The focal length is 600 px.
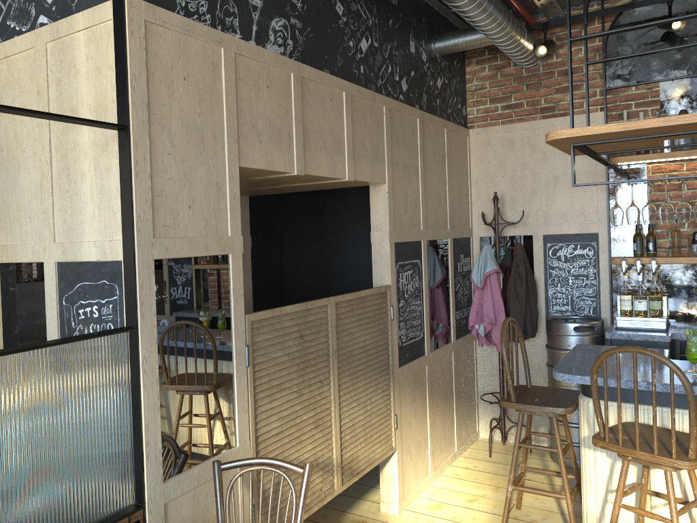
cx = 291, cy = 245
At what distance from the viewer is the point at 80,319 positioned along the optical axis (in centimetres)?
218

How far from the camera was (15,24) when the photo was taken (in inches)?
93.6

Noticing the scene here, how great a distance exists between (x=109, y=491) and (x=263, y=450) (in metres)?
0.78

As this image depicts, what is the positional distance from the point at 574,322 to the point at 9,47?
3792 mm

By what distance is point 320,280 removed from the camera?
506 cm

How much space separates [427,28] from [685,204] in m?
2.12

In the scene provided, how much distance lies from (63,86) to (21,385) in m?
1.10

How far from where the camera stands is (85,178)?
2.14 m

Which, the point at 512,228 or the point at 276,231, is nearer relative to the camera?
the point at 512,228

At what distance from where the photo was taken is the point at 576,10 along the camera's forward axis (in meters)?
4.43

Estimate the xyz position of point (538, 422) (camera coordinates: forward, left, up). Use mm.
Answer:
(4674, -1924, -1375)

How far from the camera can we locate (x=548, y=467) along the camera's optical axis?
14.0ft

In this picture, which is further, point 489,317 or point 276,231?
point 276,231

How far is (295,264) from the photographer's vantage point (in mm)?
5208

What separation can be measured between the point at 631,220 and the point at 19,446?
2.89 m

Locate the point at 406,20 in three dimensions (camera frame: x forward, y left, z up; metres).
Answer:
(3.93, -0.75, 1.47)

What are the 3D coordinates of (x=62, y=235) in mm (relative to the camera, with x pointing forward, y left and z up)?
(2222, 849, 40)

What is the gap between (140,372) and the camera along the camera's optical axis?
6.54 feet

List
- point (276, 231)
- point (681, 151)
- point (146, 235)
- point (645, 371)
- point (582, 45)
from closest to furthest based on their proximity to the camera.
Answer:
point (146, 235) < point (645, 371) < point (681, 151) < point (582, 45) < point (276, 231)

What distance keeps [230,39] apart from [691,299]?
3.61 meters

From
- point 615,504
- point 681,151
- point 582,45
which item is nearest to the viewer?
point 615,504

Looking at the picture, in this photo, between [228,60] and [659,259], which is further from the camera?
[659,259]

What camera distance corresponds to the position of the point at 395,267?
3.65 m
